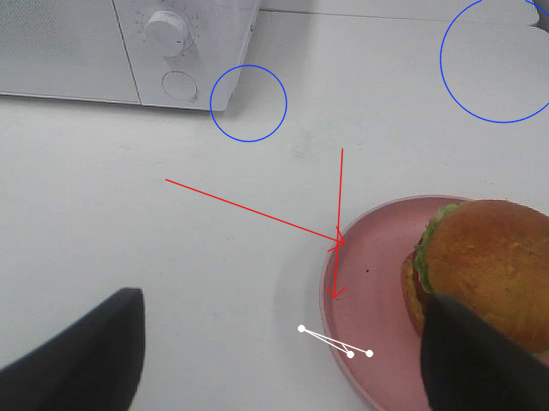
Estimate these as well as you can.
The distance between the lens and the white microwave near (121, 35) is 47.1 centimetres.
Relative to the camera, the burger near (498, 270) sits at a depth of 28.3 centimetres.
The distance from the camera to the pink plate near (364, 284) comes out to 39.3 centimetres.
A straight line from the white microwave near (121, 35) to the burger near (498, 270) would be 38.4 centimetres long.
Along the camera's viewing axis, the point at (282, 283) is 40.0 centimetres out.
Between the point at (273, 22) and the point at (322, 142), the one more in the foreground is the point at (322, 142).
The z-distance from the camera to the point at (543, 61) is 59.6 centimetres.
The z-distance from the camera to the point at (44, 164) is 49.6 centimetres.
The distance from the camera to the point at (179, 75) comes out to 49.6 centimetres.
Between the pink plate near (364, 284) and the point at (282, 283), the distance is 6.5 centimetres.
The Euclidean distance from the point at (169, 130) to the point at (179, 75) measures 6.2 centimetres.
